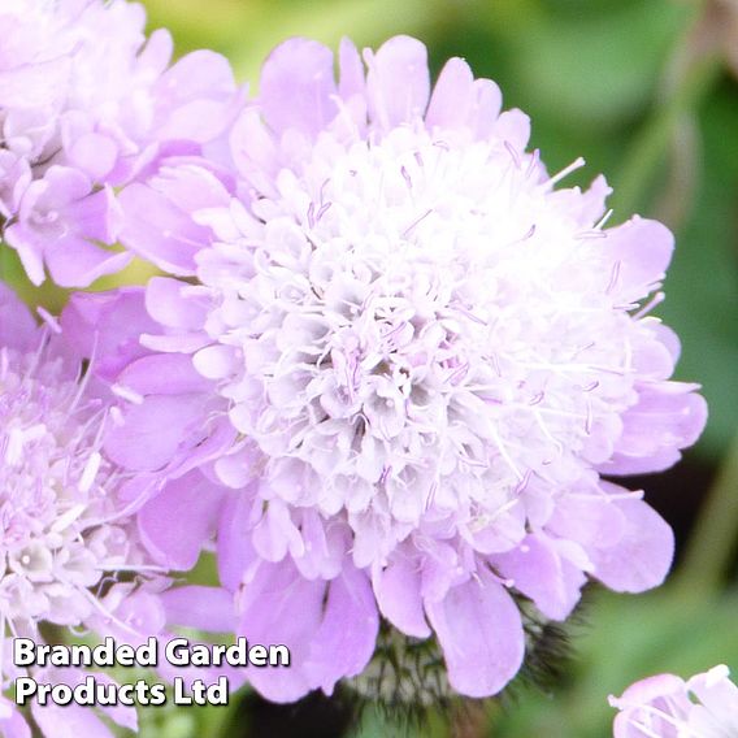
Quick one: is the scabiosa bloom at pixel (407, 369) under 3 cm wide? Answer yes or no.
no

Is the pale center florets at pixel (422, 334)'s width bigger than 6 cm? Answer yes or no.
no

